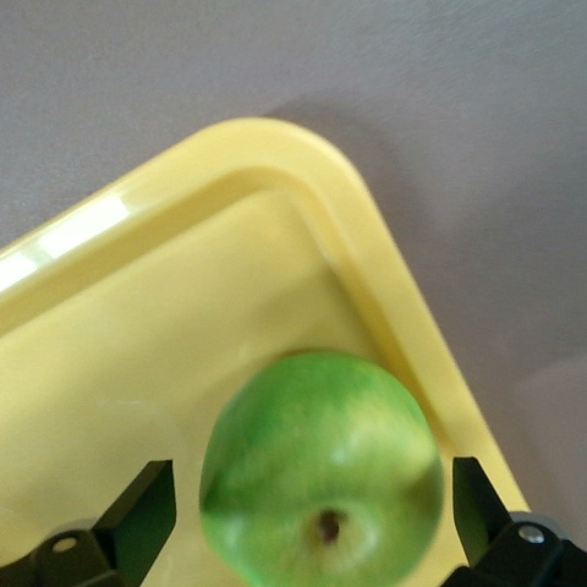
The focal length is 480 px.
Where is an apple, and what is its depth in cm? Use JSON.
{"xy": [322, 476], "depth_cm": 13.2}
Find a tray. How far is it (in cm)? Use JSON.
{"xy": [107, 335], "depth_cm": 18.4}
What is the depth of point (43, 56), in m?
0.15
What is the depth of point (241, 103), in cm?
16.1
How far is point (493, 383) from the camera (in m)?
0.20
